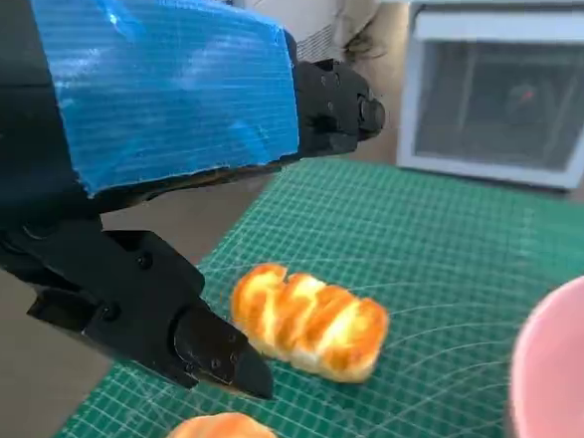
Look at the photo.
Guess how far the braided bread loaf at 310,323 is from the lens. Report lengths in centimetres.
approximately 25.1 centimetres
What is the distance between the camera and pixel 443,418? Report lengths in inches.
approximately 9.3 inches
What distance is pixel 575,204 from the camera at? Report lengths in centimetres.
approximately 36.3 centimetres
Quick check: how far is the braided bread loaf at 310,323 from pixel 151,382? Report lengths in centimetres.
approximately 12.4 centimetres
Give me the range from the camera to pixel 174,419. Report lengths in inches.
approximately 10.0 inches
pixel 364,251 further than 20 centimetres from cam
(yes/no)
yes
